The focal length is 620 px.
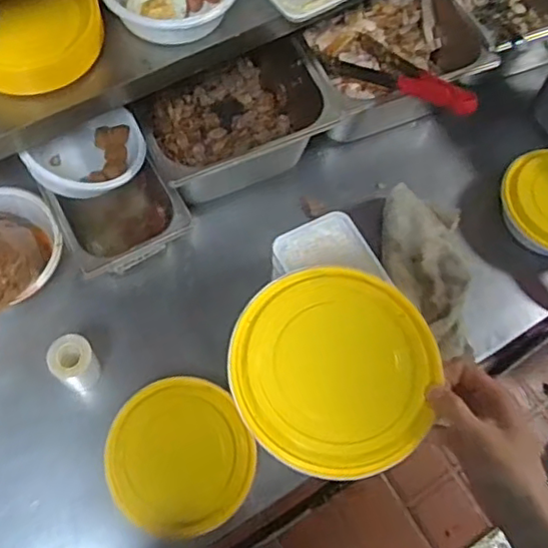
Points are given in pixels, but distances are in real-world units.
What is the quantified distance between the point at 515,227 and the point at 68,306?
66.3 cm

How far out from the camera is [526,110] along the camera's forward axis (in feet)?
3.577

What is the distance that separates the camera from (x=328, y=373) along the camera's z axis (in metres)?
0.515

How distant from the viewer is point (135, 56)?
0.719m

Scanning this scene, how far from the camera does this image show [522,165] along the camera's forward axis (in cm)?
94.0

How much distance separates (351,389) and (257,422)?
7.9 centimetres

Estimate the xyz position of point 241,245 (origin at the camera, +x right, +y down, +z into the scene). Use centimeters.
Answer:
(-5.3, -4.8, 98.4)

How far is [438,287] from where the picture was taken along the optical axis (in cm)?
86.5

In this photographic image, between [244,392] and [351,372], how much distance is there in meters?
0.088

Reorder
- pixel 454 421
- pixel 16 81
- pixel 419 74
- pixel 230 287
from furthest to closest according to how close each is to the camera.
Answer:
pixel 230 287 → pixel 419 74 → pixel 16 81 → pixel 454 421

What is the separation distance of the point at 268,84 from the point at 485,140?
0.467 metres

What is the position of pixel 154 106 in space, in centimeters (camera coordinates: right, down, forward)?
(-18.5, -26.0, 92.0)

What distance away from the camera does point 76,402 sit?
0.833m

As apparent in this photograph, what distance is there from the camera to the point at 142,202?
894mm

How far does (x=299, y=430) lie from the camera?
50.4cm

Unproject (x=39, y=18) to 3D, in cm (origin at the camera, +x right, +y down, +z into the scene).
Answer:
(-27.6, -30.2, 68.4)

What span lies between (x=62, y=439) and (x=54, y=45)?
49.7cm

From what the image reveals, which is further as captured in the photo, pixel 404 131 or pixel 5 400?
pixel 404 131

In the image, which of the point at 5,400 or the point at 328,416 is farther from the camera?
the point at 5,400

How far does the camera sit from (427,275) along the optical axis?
0.874 metres

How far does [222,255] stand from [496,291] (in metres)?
0.405

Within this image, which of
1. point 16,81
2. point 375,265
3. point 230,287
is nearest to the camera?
point 16,81

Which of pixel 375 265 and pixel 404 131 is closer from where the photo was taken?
pixel 375 265
